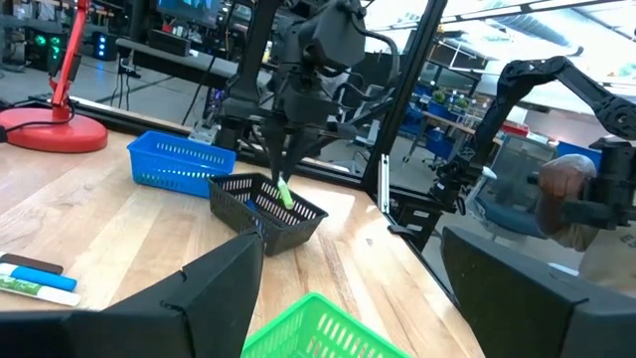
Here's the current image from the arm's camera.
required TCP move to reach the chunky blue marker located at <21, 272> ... left 266 mm, down 110 mm, forward 131 mm
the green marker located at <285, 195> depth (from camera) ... 457 mm
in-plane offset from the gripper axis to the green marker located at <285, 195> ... left 61 mm, down 118 mm
